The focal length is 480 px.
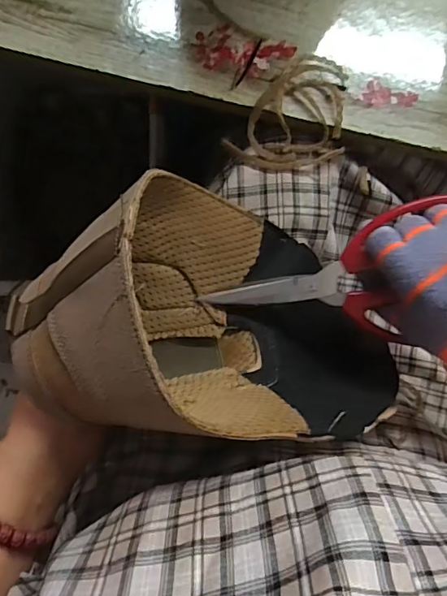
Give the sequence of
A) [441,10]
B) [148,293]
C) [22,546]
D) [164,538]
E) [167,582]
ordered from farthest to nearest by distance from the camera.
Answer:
[441,10]
[148,293]
[22,546]
[164,538]
[167,582]

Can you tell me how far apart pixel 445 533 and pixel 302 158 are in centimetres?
25.9

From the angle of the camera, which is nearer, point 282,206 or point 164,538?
point 164,538

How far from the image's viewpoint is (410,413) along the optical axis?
1.155ft

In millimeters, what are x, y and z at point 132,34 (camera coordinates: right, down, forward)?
(-65, -188, 342)

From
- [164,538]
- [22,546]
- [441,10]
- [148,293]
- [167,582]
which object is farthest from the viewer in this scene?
[441,10]

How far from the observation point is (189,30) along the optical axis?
347 mm

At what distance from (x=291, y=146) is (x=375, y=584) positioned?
28.4cm

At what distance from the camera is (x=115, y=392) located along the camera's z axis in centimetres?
22.0

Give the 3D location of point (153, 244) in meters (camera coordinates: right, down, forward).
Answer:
(-0.046, -0.035, 0.316)

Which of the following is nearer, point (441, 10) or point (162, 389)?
point (162, 389)

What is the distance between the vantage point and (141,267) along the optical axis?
0.32 m

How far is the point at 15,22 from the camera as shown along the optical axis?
334 mm

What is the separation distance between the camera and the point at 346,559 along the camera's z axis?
0.16 meters

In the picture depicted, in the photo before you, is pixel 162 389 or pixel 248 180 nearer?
pixel 162 389

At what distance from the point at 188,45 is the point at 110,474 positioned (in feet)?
0.99

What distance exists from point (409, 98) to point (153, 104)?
0.46 meters

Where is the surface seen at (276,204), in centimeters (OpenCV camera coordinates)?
(3.9, -6.9, 35.2)

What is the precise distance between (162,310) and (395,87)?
0.782 feet

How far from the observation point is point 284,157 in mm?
353

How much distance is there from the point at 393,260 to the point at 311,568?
0.18 metres

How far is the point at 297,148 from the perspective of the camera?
1.161 ft

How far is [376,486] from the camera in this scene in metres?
0.20
